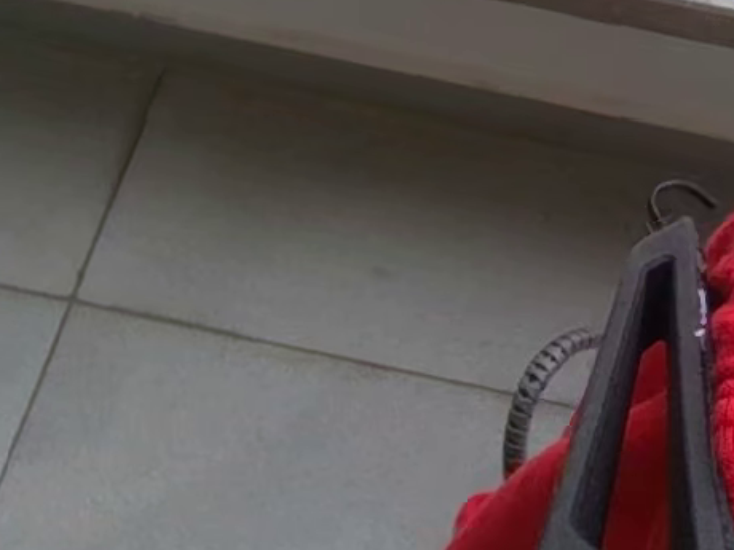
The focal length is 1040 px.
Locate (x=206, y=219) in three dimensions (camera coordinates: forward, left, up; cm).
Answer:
(101.3, 13.8, 5.1)

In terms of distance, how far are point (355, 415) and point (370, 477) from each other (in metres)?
0.056

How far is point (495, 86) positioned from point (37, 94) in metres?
0.451

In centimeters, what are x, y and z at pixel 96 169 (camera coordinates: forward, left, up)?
(104.9, 23.9, 9.7)

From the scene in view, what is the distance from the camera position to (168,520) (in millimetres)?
923

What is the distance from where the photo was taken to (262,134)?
1.032 m

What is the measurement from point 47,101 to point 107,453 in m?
0.351

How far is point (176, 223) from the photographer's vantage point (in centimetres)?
101.7

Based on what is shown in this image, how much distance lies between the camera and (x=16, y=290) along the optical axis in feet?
3.347

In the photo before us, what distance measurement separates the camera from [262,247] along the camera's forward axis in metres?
0.993

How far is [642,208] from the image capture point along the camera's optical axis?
36.99 inches

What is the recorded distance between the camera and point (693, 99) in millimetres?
804

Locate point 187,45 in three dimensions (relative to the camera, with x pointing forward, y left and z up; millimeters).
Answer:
(1032, 157, 212)

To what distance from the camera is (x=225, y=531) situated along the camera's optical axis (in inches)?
35.85

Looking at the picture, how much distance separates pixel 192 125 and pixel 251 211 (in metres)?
0.109

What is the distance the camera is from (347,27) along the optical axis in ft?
2.932

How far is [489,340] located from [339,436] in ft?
0.500
